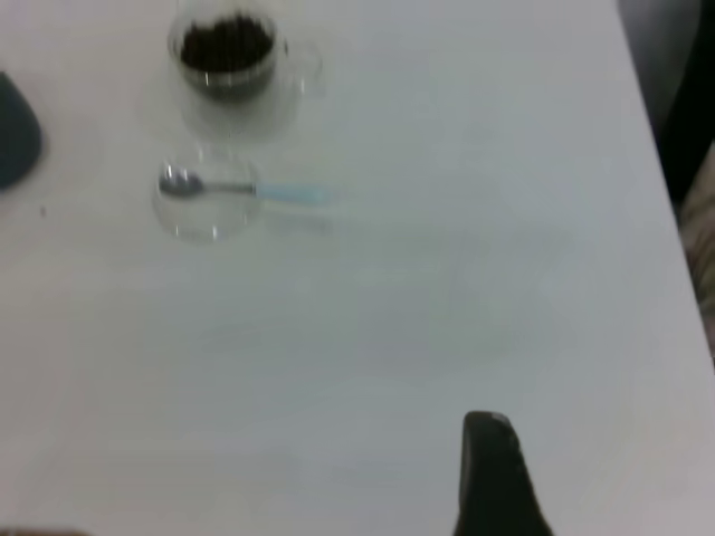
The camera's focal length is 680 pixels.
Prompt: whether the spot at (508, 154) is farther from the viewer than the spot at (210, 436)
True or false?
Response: True.

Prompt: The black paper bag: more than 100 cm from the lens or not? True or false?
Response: Not in frame.

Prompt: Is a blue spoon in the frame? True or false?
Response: True.

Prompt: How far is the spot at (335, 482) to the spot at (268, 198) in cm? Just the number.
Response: 23.5

